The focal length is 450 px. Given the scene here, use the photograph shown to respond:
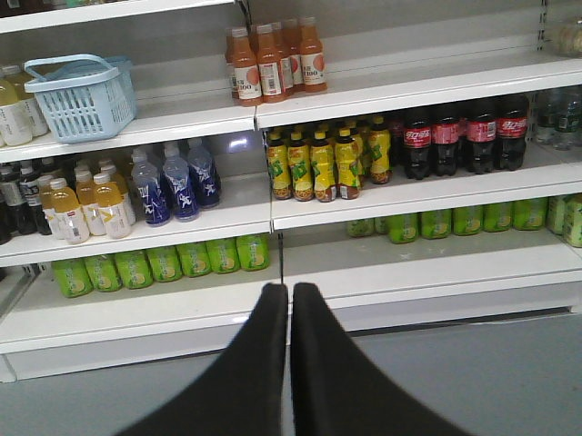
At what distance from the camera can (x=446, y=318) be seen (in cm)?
135.6

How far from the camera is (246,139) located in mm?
1526

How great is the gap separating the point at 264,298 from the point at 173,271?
143.7 cm

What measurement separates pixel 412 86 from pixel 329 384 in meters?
1.213

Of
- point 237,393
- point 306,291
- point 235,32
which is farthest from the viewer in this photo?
point 235,32

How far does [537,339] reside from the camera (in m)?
1.280

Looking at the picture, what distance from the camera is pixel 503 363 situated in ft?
3.979

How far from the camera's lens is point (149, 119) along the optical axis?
1.248m

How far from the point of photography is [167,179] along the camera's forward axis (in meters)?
1.265

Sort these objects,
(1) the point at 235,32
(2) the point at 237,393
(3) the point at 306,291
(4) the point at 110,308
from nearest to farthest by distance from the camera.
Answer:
(2) the point at 237,393
(3) the point at 306,291
(1) the point at 235,32
(4) the point at 110,308

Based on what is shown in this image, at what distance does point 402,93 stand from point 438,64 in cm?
33.4

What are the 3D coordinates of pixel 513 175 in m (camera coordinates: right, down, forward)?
(0.646, -0.081, 1.311)

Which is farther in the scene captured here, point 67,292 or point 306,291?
point 67,292

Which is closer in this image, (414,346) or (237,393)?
(237,393)

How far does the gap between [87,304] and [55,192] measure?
41.7 centimetres

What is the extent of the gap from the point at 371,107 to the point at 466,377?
74.4 centimetres

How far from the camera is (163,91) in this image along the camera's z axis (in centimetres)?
143.8

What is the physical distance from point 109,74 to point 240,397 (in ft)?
3.725

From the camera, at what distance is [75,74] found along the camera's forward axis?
124.9cm

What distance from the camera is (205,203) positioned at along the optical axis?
54.37 inches

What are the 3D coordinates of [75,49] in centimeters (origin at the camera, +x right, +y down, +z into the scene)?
(-65.0, -46.9, 138.1)

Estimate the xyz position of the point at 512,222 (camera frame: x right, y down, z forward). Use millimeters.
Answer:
(739, 64, 1506)

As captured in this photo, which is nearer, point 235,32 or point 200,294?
point 235,32
